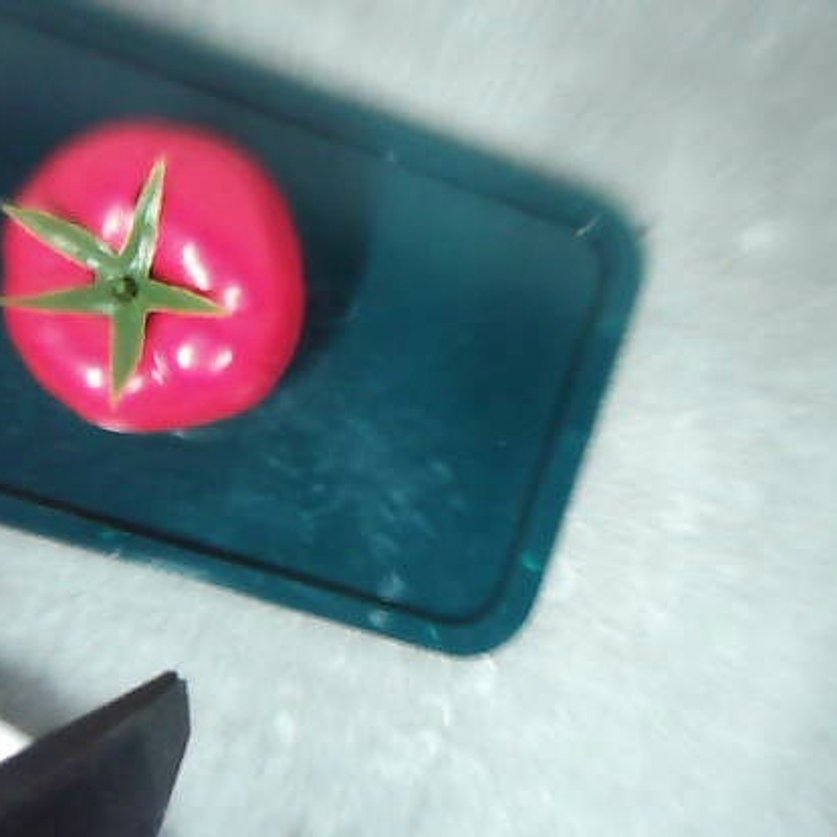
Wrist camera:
Q: Determine the axial distance between the fingertips and the tomato. A rough figure will do. Spell it out.
A: Thirteen centimetres
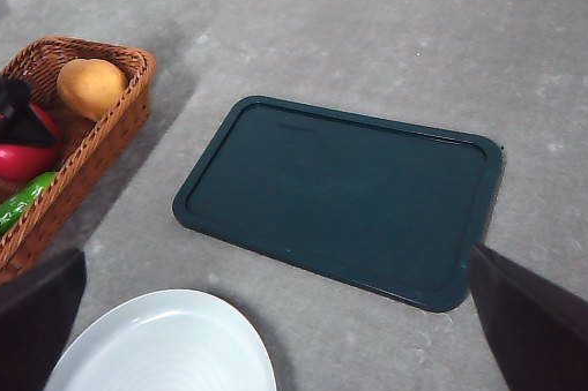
Q: Determine the axial distance between the fingertips and the dark green tray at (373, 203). A rough figure will do. Spell it out.
A: Twenty-nine centimetres
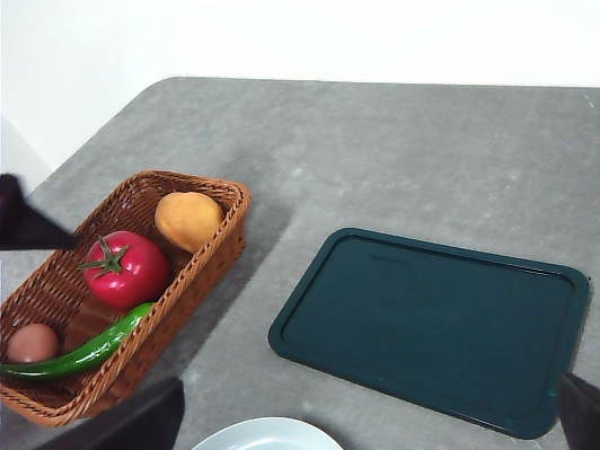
Q: Determine the axial distance between the fingertips and the dark green tray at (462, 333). A rough figure will do. Spell it out.
A: Twenty-nine centimetres
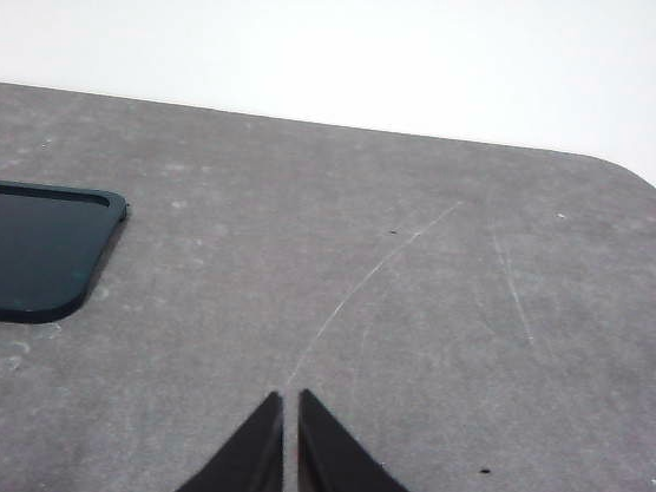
Q: Determine the axial distance between the fingertips and the black tray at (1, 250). A rough figure will do. Spell it out.
A: Twenty-three centimetres
